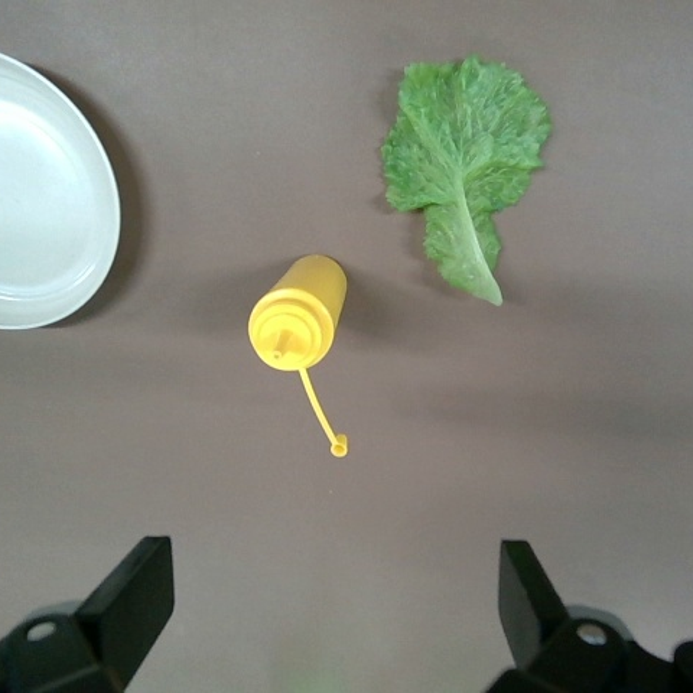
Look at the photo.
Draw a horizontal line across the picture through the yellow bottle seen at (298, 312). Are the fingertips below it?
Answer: yes
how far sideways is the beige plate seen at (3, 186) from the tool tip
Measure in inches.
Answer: 10.6 in left
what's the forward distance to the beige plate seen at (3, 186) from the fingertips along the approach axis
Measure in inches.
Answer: 10.8 in
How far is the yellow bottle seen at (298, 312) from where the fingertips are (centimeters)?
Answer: 16.1 cm
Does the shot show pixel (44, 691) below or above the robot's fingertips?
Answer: below
